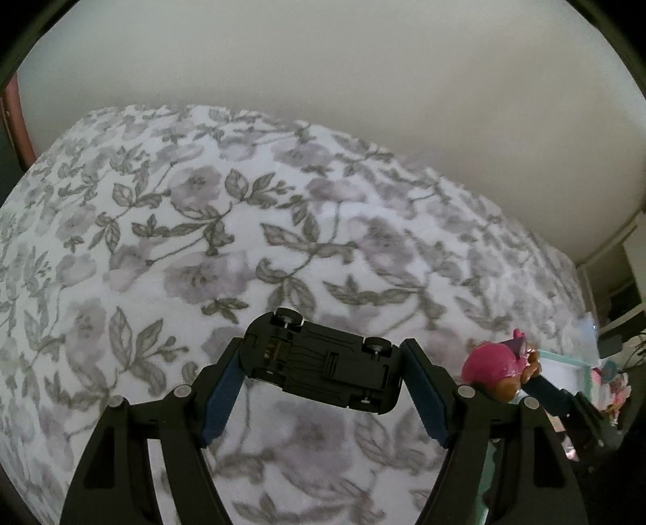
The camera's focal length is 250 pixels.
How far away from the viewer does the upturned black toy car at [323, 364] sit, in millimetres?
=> Approx. 105 millimetres.
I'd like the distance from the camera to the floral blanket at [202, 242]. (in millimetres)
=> Approx. 207 millimetres.
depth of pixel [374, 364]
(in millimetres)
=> Approx. 105 millimetres.
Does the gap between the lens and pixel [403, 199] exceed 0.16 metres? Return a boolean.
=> True
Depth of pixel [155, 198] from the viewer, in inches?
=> Approx. 8.6 inches.
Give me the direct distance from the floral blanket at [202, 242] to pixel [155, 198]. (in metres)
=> Approx. 0.095 metres.
